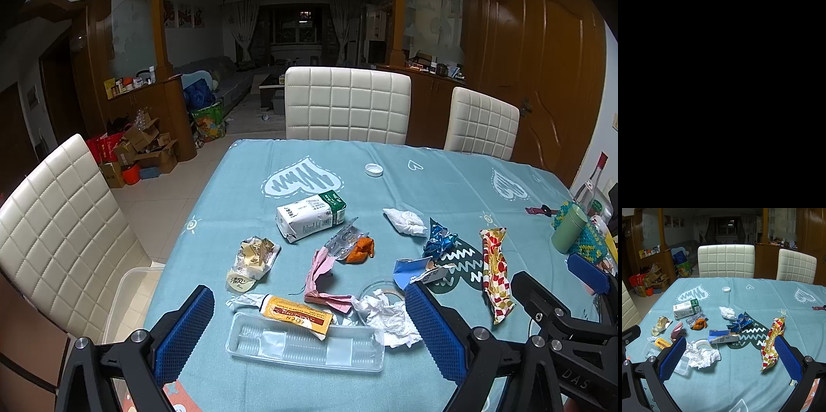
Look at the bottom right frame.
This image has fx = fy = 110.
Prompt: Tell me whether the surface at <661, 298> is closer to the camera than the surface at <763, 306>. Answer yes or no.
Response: No

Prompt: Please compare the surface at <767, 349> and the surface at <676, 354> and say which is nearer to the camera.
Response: The surface at <676, 354>

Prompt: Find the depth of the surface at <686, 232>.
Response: 388.3 cm

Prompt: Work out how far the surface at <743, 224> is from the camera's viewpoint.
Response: 418.5 cm

